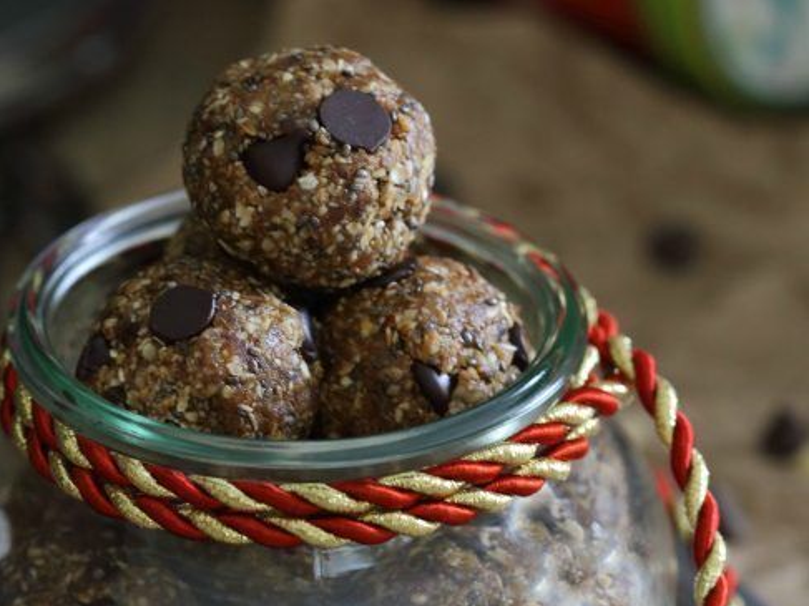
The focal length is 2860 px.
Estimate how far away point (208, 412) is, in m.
0.406
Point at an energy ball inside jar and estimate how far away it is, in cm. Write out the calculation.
Location: (309, 166)
Edge pixels: (196, 113), (422, 216)
Apparent span = sqrt((422 - 196)^2 + (216 - 113)^2) = 248 px
Actual span: about 3.5 cm
Depth = focal length * actual span / apparent span = 2860 * 3.5 / 248 = 40.4 cm
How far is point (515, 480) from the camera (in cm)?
41.2
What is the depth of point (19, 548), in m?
0.427
